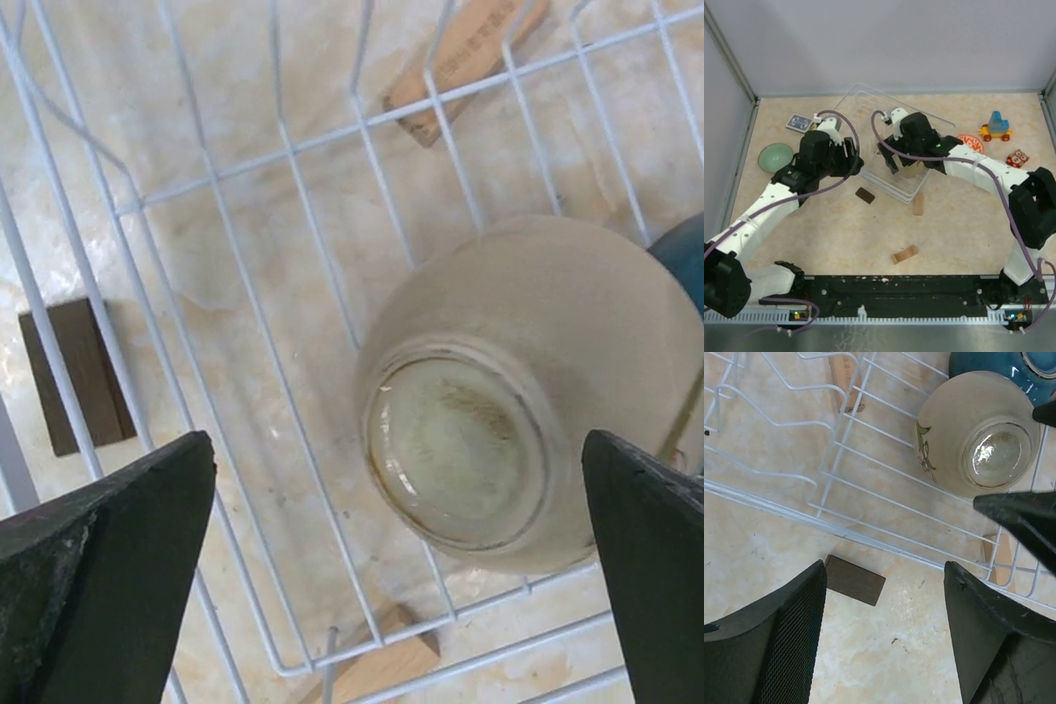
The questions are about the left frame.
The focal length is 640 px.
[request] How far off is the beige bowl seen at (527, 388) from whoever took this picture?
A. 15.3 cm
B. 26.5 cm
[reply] A
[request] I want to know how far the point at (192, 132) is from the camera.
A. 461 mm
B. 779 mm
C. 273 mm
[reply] C
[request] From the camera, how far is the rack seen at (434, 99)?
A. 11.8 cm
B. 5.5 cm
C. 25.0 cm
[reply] C
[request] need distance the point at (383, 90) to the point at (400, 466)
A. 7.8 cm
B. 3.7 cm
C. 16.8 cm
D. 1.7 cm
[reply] C
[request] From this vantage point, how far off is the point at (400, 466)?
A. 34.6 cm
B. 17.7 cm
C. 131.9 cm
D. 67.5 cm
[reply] B
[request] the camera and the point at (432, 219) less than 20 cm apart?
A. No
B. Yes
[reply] A
